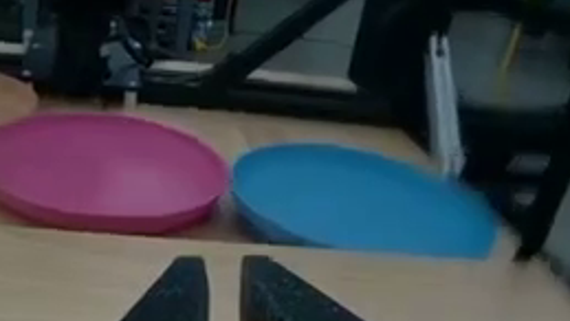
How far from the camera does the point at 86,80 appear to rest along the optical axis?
2.424 ft

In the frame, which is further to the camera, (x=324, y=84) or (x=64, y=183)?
(x=324, y=84)

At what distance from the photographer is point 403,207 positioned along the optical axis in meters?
0.609

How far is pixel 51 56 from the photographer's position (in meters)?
0.745

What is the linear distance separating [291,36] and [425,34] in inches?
6.27

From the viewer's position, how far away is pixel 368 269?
0.418m

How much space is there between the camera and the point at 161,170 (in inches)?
23.35

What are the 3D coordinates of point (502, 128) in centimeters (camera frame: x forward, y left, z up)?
(90.8, -25.5, 3.8)

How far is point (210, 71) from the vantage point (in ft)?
2.717

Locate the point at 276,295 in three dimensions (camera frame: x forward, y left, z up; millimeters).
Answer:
(90, 1, -17)

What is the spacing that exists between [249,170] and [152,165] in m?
0.085

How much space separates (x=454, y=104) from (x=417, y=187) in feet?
0.735

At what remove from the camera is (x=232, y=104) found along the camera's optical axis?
822 mm

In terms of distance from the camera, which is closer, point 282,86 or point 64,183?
point 64,183

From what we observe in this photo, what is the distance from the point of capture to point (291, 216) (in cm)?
54.3

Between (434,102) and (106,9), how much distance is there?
1.230 ft

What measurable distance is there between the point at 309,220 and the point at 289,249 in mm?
124

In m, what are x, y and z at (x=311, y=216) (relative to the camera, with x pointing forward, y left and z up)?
(0.554, -0.018, -0.043)

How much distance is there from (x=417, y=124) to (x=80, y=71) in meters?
0.396

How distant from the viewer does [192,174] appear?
0.585 m
